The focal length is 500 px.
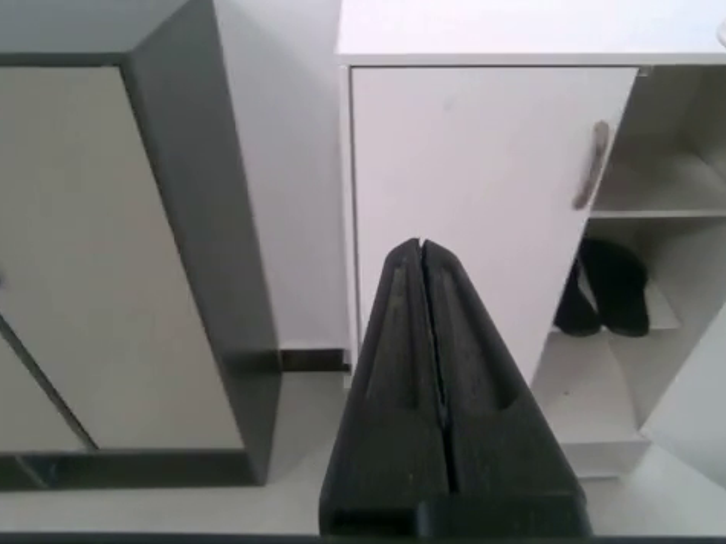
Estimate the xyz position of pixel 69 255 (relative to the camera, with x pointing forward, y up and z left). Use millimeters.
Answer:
(562, 18, 327)

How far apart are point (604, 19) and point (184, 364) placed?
648 millimetres

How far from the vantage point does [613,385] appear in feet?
2.96

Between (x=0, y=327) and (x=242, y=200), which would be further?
(x=242, y=200)

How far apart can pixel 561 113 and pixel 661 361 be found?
0.53 metres

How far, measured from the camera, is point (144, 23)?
1.595 feet

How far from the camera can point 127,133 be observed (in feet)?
1.53

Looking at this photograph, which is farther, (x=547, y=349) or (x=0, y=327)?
(x=547, y=349)

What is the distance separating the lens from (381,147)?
473 mm

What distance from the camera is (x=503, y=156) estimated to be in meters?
0.48

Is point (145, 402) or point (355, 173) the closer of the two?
point (355, 173)

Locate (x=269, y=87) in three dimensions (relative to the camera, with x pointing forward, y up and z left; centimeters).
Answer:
(72.2, 26.5, 13.4)

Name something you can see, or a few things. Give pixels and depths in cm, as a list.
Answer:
- closed door [466, 164]: 48.4 cm
- slim vertical handle [595, 167]: 47.5 cm

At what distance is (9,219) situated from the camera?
52.9 centimetres

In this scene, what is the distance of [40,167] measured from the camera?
19.28 inches

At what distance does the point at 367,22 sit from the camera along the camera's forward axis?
48.4 cm

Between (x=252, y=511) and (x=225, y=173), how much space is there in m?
0.61

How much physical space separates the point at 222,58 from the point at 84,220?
12.13 inches
